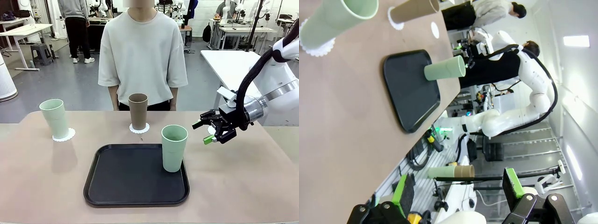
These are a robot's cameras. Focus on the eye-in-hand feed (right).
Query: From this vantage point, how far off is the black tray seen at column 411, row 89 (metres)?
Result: around 0.601 metres
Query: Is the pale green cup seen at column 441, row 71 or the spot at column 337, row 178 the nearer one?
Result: the spot at column 337, row 178
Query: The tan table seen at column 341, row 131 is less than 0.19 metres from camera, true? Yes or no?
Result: no
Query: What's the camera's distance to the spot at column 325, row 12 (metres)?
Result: around 0.170 metres
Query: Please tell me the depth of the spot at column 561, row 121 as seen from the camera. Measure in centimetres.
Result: around 358.3 centimetres
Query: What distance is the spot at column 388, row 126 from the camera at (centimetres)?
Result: around 46.4 centimetres
